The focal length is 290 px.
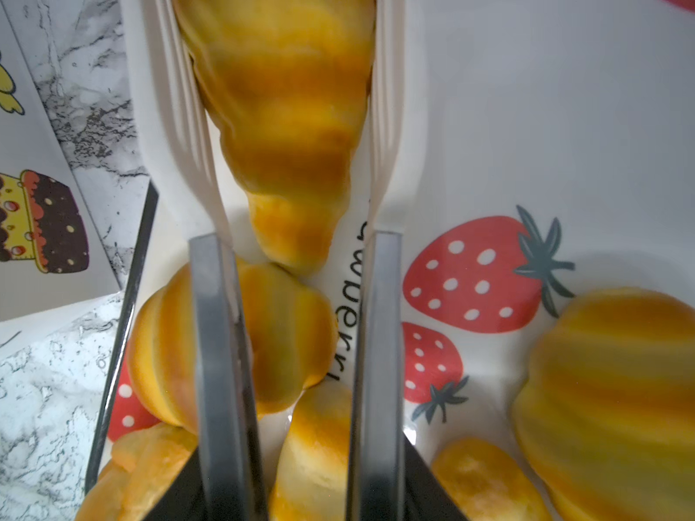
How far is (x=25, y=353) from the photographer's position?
0.512 ft

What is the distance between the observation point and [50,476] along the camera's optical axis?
162 mm

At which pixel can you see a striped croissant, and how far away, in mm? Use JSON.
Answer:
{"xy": [287, 148], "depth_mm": 97}

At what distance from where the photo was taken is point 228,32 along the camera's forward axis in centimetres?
8.0

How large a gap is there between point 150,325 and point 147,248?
0.155 ft

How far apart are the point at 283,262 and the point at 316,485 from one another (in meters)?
0.081

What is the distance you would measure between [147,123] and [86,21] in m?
0.152

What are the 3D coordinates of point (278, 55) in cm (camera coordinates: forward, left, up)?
(8.5, 2.2, 5.9)

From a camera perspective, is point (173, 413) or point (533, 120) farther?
point (533, 120)

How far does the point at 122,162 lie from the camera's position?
141 millimetres

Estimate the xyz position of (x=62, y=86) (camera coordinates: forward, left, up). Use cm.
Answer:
(14.0, 16.0, 9.1)

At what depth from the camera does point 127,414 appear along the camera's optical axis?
0.138 metres

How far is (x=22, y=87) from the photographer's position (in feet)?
0.430

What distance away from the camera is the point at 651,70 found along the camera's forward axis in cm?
12.2

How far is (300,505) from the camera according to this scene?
0.373ft

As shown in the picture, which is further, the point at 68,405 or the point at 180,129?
the point at 68,405

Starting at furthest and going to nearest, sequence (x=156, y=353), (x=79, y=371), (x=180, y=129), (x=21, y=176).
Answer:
1. (x=79, y=371)
2. (x=21, y=176)
3. (x=156, y=353)
4. (x=180, y=129)

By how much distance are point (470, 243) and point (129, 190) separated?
17.2cm
